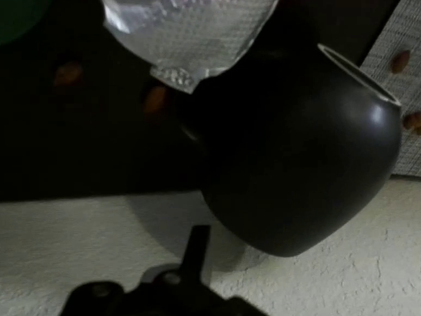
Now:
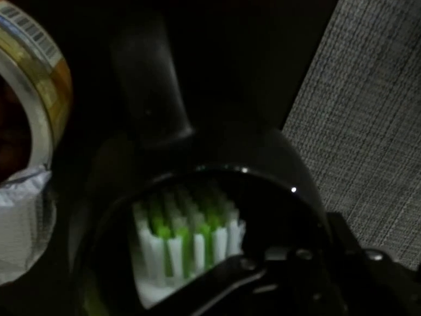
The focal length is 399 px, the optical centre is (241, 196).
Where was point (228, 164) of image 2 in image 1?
moved
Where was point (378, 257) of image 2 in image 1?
on the gripper
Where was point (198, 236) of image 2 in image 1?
out of view
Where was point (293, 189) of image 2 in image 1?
moved
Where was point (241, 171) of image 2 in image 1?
moved
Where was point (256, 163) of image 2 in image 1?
moved
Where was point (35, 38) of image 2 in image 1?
out of view
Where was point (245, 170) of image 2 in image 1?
out of view
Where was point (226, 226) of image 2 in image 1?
out of view
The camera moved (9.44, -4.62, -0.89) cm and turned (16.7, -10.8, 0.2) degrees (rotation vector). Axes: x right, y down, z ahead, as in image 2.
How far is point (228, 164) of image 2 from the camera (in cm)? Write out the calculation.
Match in image 1: it moved, so can't triangulate
Depth by eye ~ 13.0 cm
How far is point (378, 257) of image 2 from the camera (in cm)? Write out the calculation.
Match in image 1: it moves with the camera, so can't triangulate
Depth by eye ~ 12.8 cm
